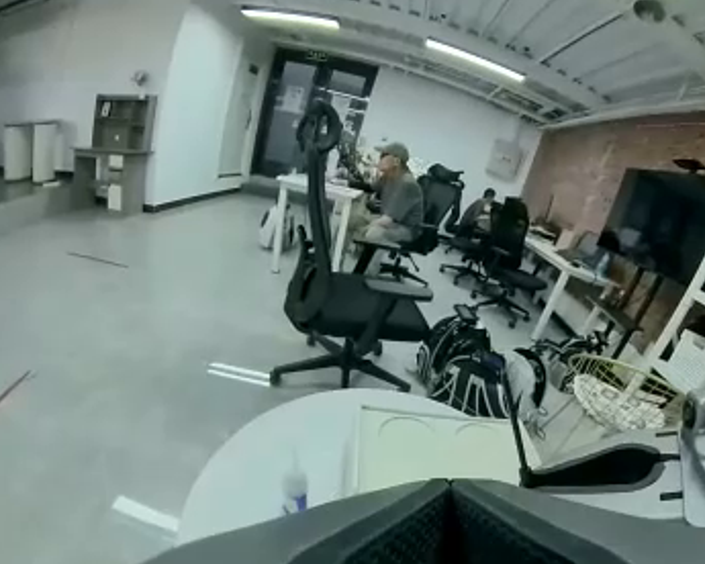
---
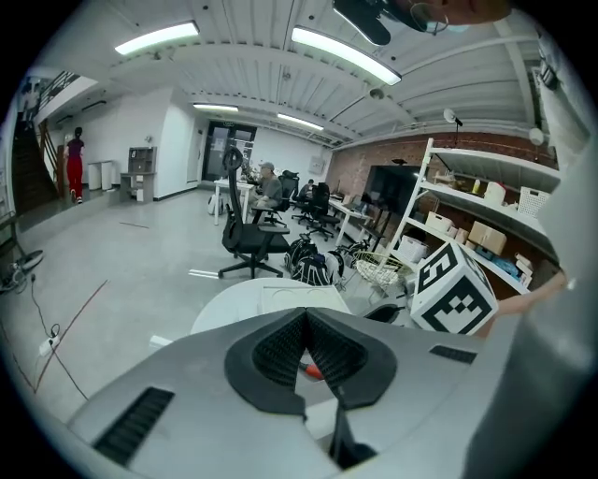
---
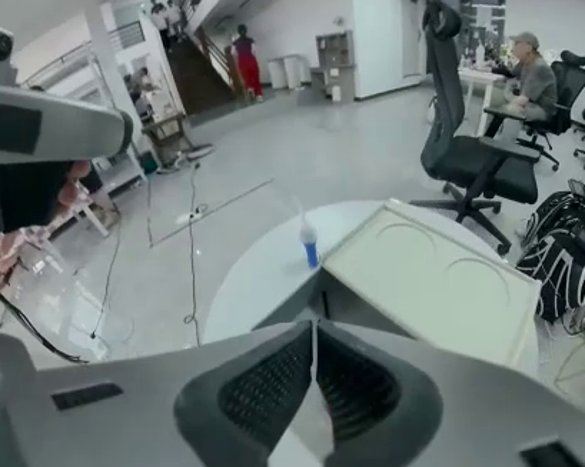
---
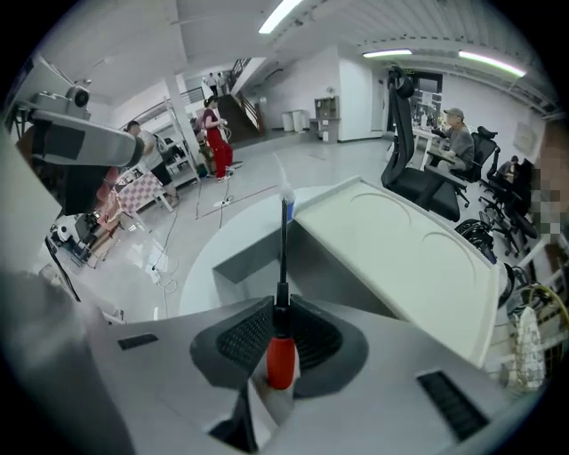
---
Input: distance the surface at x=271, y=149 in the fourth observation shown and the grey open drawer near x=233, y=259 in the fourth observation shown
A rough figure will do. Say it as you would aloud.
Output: three hundred sixty-eight centimetres
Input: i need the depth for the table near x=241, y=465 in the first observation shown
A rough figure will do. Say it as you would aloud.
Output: thirty-four centimetres
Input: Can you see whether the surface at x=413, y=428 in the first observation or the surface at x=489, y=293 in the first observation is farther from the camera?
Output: the surface at x=489, y=293 in the first observation
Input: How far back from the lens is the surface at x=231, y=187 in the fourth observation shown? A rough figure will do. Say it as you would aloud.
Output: one hundred eighty-nine centimetres
